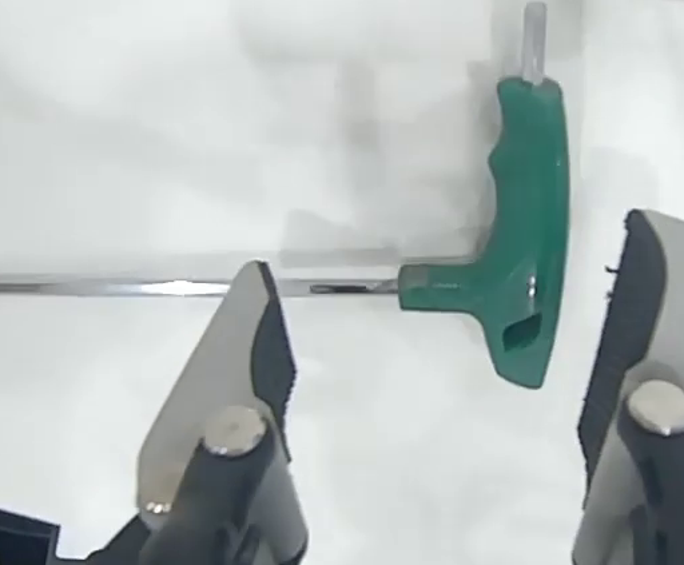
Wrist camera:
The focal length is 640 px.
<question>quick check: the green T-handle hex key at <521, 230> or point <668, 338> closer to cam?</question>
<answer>Point <668, 338></answer>
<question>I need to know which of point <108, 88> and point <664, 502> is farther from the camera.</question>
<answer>Point <108, 88></answer>
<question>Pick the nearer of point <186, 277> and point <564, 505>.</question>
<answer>Point <186, 277></answer>
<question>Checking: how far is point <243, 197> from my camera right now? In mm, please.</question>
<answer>Approximately 151 millimetres</answer>
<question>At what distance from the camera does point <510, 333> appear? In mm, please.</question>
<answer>Approximately 148 millimetres</answer>
